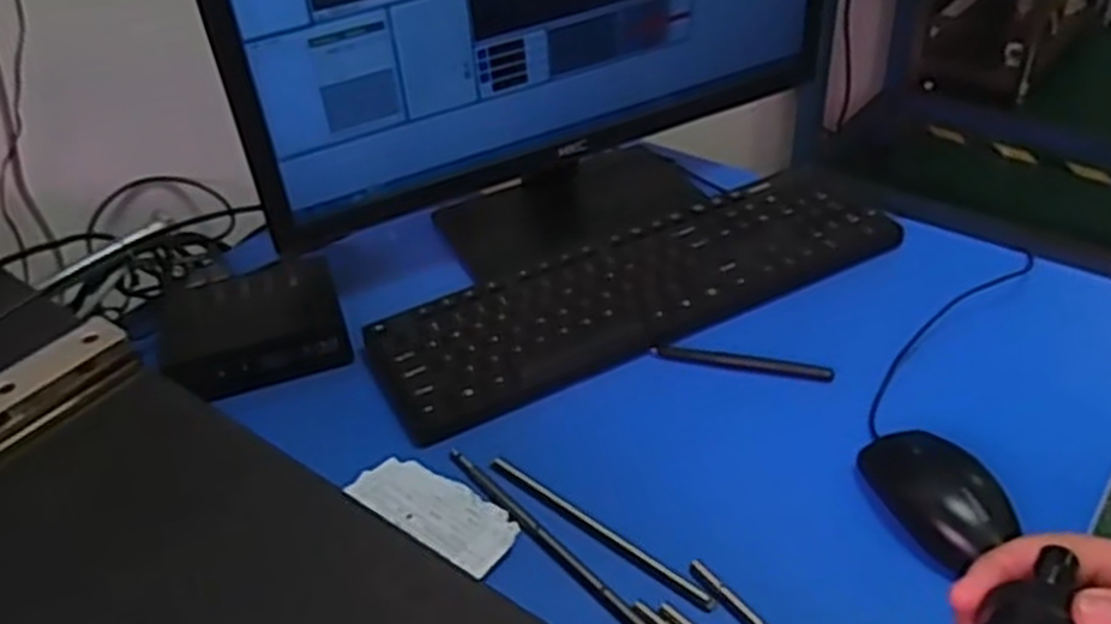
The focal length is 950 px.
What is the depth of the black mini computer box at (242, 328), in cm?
73.5
